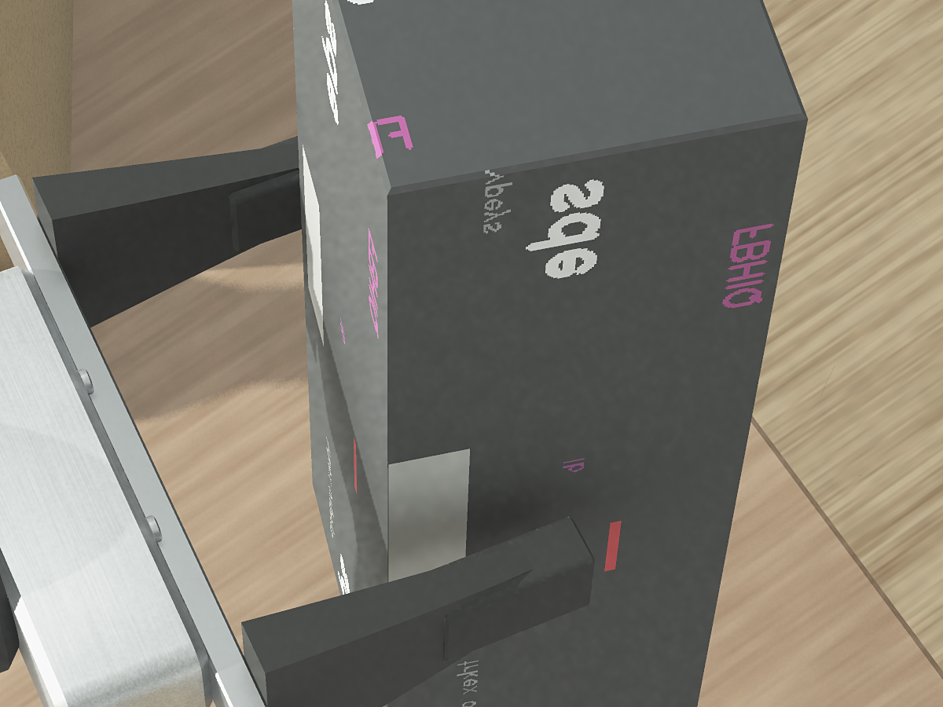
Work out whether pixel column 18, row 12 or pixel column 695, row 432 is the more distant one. pixel column 18, row 12
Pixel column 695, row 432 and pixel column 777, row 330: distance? 54 inches
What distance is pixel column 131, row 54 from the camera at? 39 inches
